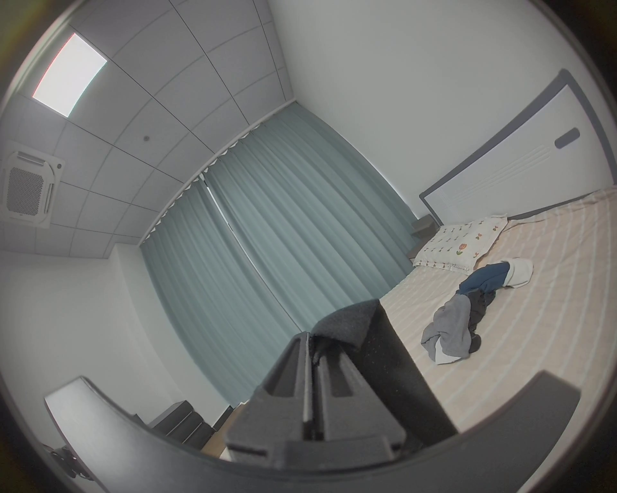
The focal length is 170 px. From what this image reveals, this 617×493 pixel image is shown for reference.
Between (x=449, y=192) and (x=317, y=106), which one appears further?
(x=317, y=106)

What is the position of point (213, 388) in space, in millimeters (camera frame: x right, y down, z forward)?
(-1287, 1928, 1635)

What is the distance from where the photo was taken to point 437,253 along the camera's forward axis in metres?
0.931

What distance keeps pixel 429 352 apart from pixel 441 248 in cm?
75.0

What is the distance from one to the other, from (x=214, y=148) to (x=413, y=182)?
232.8cm

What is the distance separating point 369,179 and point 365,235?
0.627m

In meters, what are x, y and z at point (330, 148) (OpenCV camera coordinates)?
(0.257, -1.140, 1.744)

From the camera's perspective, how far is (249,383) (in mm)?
1625

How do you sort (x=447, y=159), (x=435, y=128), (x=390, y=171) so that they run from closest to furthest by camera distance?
(x=435, y=128) → (x=447, y=159) → (x=390, y=171)

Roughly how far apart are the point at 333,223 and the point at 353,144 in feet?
3.161

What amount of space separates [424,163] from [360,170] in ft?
2.538

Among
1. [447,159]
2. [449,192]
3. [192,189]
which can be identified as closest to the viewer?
[447,159]

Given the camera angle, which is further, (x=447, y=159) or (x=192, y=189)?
(x=192, y=189)

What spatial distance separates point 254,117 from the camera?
176.9 centimetres

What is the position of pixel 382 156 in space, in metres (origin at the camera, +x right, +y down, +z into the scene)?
(0.719, -0.872, 1.399)

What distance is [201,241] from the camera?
6.043 ft

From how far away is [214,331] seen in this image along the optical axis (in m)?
1.727

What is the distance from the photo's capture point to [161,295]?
1873mm

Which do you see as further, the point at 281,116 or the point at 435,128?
the point at 281,116

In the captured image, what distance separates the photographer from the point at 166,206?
6.326 ft

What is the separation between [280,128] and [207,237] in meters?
1.646

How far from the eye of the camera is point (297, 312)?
1.629m

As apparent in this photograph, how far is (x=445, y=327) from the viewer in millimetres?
411
